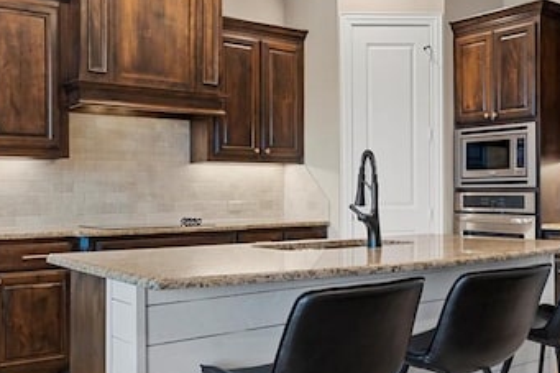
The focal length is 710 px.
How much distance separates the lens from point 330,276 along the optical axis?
225cm

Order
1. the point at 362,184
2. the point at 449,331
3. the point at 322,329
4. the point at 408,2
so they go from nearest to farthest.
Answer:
the point at 322,329 < the point at 449,331 < the point at 362,184 < the point at 408,2

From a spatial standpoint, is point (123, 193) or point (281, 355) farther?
point (123, 193)

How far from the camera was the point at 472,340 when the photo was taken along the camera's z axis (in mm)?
2206

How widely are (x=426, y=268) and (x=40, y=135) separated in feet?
9.53

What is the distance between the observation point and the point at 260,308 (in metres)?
2.35

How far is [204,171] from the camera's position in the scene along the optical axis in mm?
5494

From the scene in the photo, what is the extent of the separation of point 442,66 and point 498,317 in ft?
11.0

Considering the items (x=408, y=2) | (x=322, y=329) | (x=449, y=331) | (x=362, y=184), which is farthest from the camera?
(x=408, y=2)

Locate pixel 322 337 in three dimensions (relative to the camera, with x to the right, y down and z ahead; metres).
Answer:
(0.11, 0.40, 1.84)

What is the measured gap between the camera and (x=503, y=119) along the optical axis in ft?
16.3

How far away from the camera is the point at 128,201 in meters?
5.12

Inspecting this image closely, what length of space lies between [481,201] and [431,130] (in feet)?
2.16

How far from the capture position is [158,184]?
526 centimetres

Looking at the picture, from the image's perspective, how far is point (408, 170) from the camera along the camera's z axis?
5.28m

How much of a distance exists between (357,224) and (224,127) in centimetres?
122

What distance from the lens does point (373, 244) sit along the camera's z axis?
295 cm

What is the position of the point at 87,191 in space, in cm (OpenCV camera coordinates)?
(-129, 3, 495)

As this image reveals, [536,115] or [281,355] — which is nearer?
[281,355]

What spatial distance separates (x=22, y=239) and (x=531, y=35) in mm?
3528

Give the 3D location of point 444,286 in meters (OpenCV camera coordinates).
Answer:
(0.68, 0.41, 2.87)

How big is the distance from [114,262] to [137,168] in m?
2.89

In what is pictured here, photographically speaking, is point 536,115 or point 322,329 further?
point 536,115
